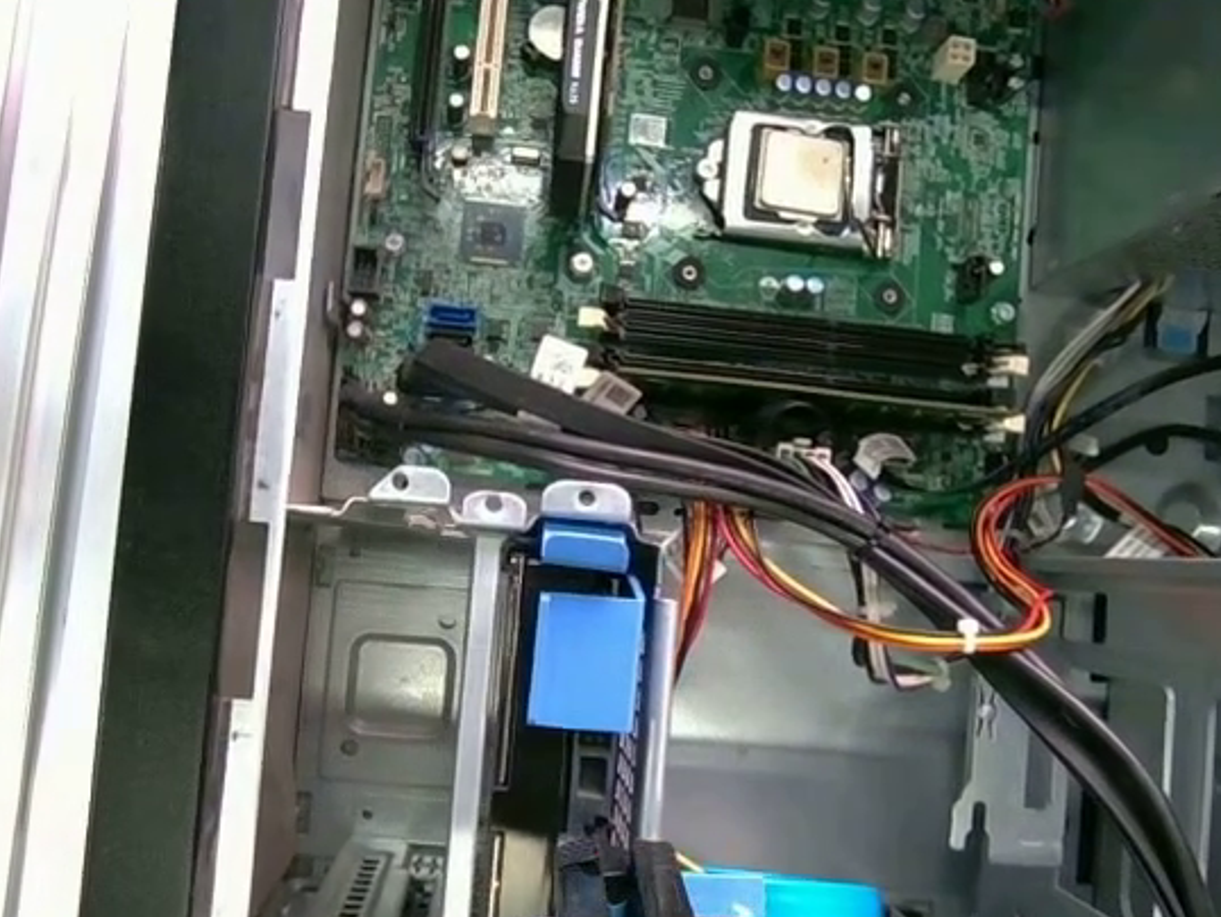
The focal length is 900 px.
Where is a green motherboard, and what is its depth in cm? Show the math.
Position in the image: (459, 225)
Opposite edges: (359, 177), (1026, 177)
Apparent span = 1026 - 359 = 667 px
Real span ≈ 24.7 cm
Distance = focal length * real span / apparent span = 900 * 24.7 / 667 = 33.3 cm
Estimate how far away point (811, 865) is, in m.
0.334
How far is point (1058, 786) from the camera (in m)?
0.280
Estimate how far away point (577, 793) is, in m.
0.179
